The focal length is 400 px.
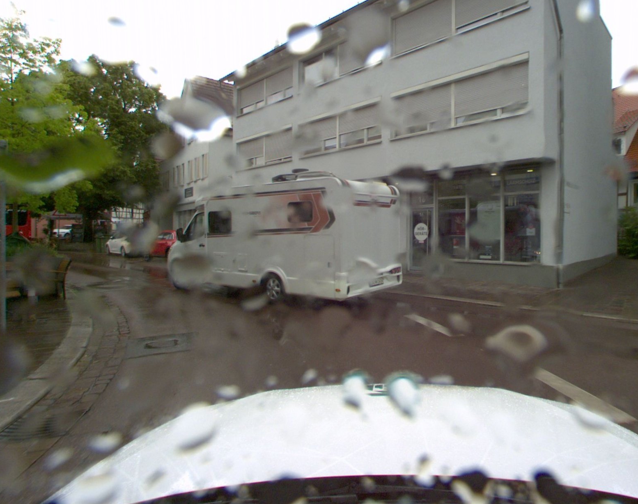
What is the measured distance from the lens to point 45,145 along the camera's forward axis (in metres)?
9.61

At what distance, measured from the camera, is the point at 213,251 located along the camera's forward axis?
10.3m

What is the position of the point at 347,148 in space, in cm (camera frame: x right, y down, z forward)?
(112, -378, 1452)

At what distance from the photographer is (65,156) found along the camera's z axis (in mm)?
11224

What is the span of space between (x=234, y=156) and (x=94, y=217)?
16.8 m

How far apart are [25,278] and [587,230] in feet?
47.6

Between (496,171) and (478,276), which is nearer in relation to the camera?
(496,171)

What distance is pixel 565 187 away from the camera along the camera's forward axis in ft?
34.2

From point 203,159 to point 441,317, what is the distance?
71.1ft

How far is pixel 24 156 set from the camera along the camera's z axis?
1020cm

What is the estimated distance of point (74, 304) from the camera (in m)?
9.63

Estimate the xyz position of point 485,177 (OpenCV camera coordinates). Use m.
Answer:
(5.58, -2.43, 12.51)

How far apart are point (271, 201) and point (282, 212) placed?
426mm

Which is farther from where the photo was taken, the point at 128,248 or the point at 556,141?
the point at 128,248

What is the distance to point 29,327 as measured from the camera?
24.5 ft

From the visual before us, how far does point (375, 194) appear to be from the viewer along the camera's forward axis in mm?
7962

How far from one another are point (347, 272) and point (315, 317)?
1117 millimetres

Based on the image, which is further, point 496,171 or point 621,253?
point 621,253

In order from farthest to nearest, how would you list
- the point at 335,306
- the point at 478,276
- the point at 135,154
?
the point at 135,154 → the point at 478,276 → the point at 335,306

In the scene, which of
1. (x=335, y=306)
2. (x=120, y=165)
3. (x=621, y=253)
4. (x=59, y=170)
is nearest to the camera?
(x=335, y=306)

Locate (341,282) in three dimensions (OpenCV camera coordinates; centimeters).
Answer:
(48, 57, 764)

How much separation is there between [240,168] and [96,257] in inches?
382

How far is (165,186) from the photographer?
3202cm
